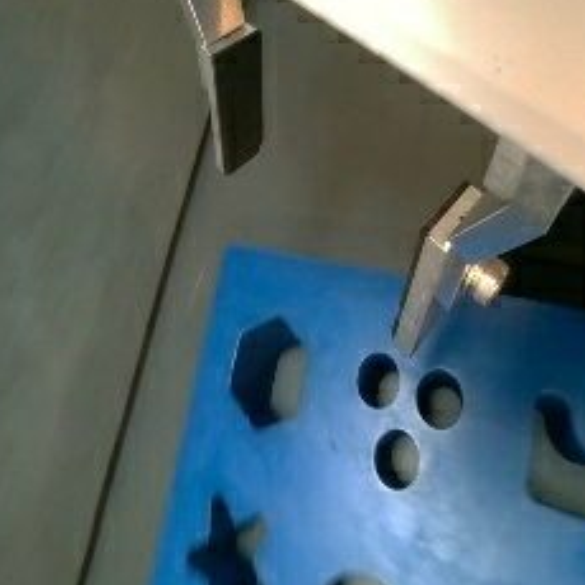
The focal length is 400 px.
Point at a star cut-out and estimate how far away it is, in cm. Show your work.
Pixel: (230, 576)
Opposite edges: (192, 564), (247, 559)
Size in pixels = √((247 - 192)² + (564 - 559)²) = 55 px
Physical size ≈ 2.7 cm
Depth = focal length × physical size / size in pixels = 400 × 2.7 / 55 = 19.6 cm
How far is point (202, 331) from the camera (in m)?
0.280
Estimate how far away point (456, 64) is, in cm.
7.0
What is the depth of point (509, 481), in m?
0.152
